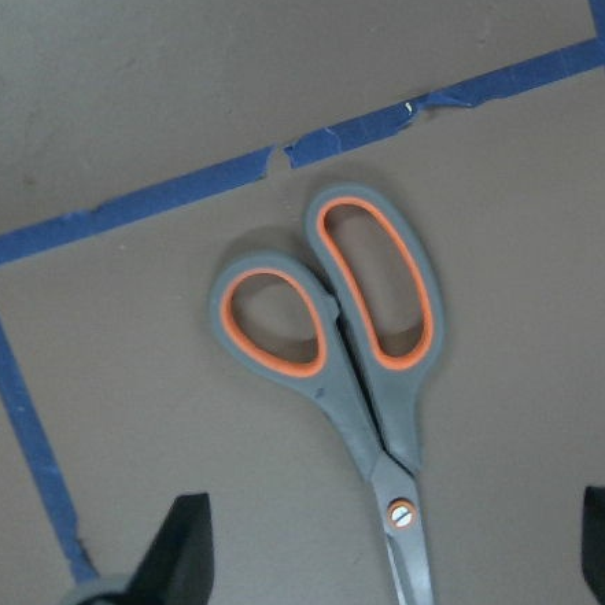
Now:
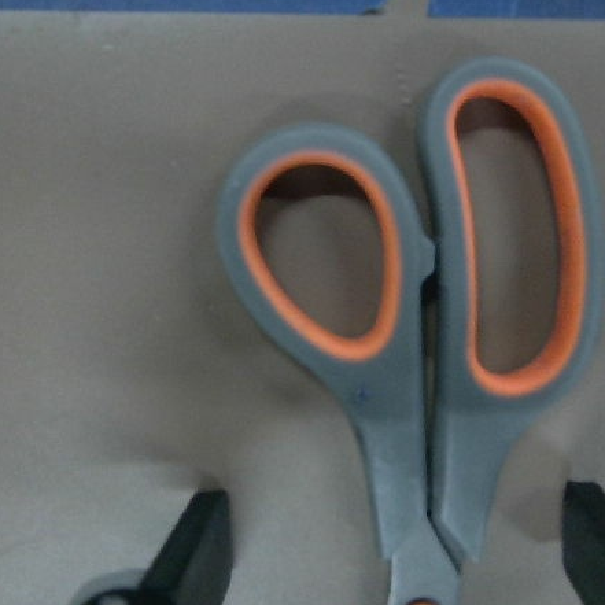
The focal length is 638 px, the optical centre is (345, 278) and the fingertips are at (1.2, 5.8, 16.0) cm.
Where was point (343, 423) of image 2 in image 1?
[315, 411]
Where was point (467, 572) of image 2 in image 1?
[418, 475]
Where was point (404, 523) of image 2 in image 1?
[370, 458]
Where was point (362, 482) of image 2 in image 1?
[338, 442]
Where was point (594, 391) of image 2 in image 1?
[463, 349]
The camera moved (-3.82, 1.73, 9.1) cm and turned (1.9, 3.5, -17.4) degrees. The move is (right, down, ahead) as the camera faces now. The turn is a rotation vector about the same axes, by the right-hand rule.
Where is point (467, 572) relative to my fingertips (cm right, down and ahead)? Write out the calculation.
Match in image 1: (418, 475)
Lens distortion: small
Corrected for the turn = (418, 475) rotated by (-1.9, -3.5, 17.4) degrees = (314, 505)
Disparity in x = 314 − 467 = -153 px
Pixels from centre = 314 − 345 = -31 px
Depth = (focal length × move right − pixels from centre × move ahead) / disparity = (638 × (-3.82) − (-31) × 9.1) / (-153) = (-2437.16 − (-282.1)) / (-153) = -2155.06 / (-153) = 14.1 cm
Right of the camera = (x − centre x) × depth / focal length = (467 − 345) × 14.1 / 638 = 2.7 cm
Down from the camera = (y − centre y) × depth / focal length = (572 − 278) × 14.1 / 638 = 6.5 cm
From the fingertips = (right, down, depth) − fingertips = (2.7, 6.5, 14.1) − (1.2, 5.8, 16.0) = (1.5, 0.7, -1.9) cm
Between the fingers? yes
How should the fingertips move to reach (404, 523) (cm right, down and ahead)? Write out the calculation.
Match in image 1: (370, 458)
Lens distortion: small
Corrected for the turn = (370, 458) rotated by (-1.9, -3.5, 17.4) degrees = (273, 474)
Disparity in x = 273 − 404 = -131 px
Pixels from centre = 273 − 345 = -72 px
Depth = (focal length × move right − pixels from centre × move ahead) / disparity = (638 × (-3.82) − (-72) × 9.1) / (-131) = (-2437.16 − (-655.2)) / (-131) = -1781.96 / (-131) = 13.6 cm
Right of the camera = (x − centre x) × depth / focal length = (404 − 345) × 13.6 / 638 = 1.3 cm
Down from the camera = (y − centre y) × depth / focal length = (523 − 278) × 13.6 / 638 = 5.2 cm
From the fingertips = (right, down, depth) − fingertips = (1.3, 5.2, 13.6) − (1.2, 5.8, 16.0) = (0.1, -0.6, -2.4) cm
Between the fingers? yes
